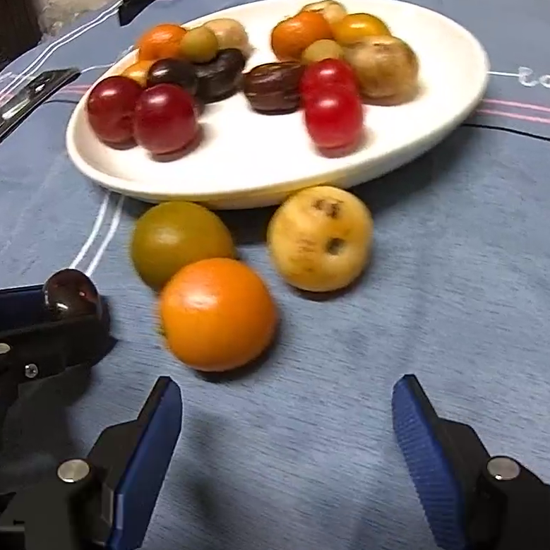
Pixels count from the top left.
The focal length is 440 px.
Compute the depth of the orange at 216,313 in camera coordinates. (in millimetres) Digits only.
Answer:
129
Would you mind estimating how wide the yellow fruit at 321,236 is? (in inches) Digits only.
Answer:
1.5
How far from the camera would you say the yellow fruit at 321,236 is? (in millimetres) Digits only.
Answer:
145
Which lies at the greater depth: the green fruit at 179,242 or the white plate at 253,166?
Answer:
white plate
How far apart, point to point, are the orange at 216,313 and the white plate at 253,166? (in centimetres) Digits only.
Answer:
10.7
